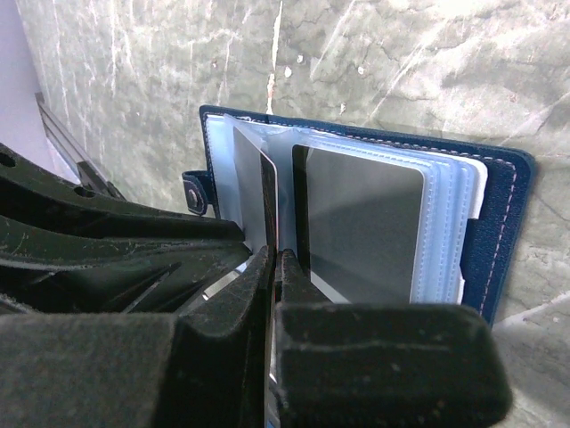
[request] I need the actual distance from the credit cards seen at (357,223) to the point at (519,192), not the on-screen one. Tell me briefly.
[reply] Straight line: 5.2 cm.
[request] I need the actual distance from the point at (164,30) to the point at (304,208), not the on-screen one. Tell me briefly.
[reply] Straight line: 14.1 cm.
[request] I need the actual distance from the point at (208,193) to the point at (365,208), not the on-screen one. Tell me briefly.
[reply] Straight line: 11.0 cm.
